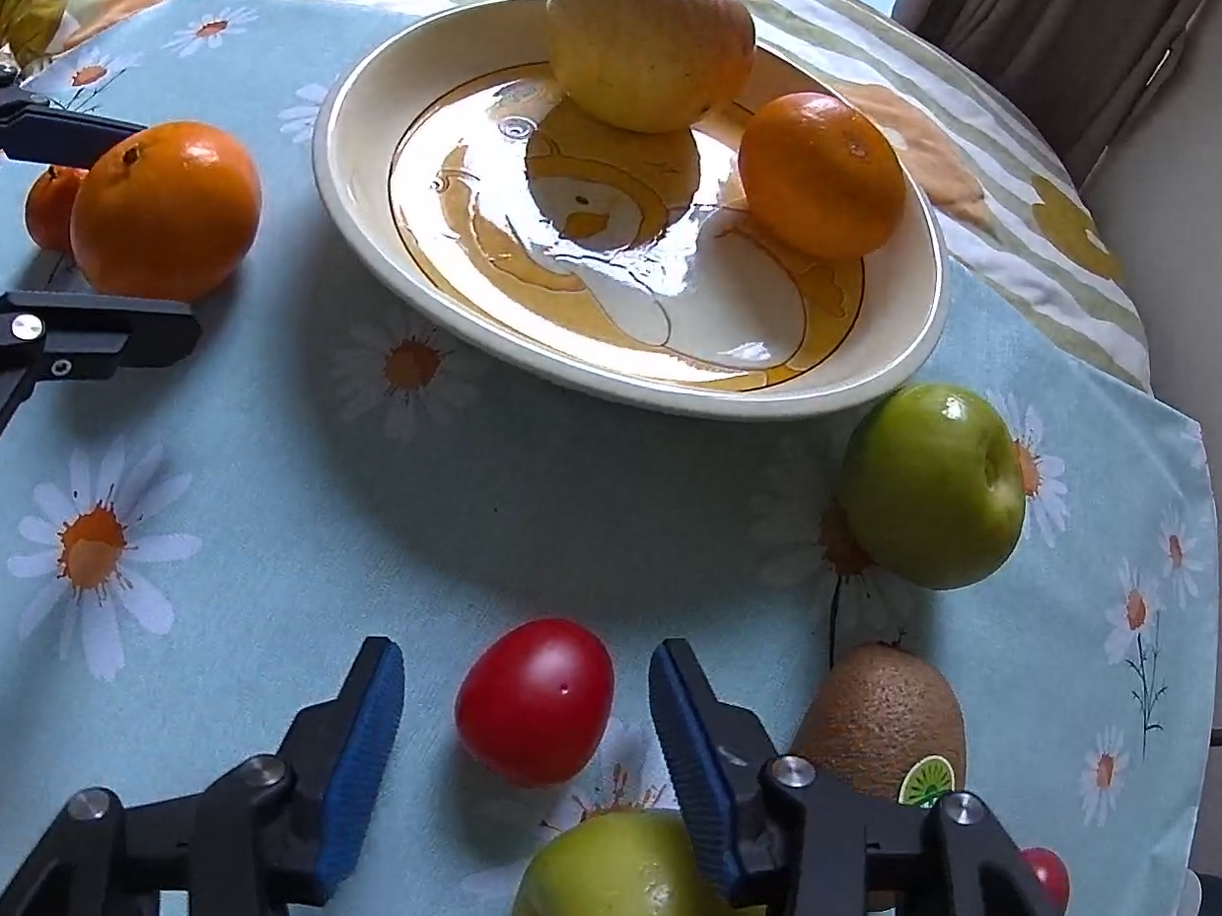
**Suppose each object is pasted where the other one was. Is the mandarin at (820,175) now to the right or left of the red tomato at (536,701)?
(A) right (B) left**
B

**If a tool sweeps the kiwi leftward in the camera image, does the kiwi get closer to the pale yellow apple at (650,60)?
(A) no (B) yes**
B

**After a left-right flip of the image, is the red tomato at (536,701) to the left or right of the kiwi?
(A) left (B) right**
B

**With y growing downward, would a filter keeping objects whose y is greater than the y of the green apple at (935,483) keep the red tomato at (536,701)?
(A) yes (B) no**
A

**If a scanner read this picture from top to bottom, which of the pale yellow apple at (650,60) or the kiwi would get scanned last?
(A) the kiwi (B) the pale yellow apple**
A

